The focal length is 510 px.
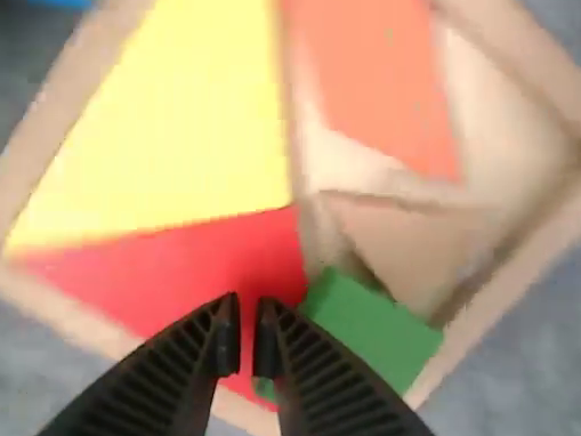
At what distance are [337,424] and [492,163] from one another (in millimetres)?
75

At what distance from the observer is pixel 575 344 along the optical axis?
148mm

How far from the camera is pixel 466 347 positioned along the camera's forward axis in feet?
0.454

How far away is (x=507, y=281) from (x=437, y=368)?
0.030 meters

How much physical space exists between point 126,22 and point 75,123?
2.4 cm

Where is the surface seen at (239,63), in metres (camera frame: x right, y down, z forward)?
(-0.011, -0.033, 0.112)

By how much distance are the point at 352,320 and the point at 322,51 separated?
6.1 cm

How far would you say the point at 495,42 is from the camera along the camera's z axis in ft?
0.386

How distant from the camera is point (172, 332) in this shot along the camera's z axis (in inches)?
4.17

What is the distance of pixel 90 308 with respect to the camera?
12.4 centimetres

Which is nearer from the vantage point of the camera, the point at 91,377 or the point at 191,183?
the point at 191,183

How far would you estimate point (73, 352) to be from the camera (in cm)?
13.7

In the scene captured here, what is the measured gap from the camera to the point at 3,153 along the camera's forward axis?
0.121m

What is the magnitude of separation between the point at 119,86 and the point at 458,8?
0.075 metres

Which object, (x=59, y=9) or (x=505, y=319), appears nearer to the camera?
(x=59, y=9)

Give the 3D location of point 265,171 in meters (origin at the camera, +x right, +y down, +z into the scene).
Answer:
(-0.006, -0.011, 0.119)

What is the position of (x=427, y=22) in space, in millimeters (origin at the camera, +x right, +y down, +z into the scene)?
(30, -43, 115)

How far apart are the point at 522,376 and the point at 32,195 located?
140mm

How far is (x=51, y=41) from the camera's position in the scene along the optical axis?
115mm

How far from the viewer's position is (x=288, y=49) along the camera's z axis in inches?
4.44

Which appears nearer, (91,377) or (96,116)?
(96,116)
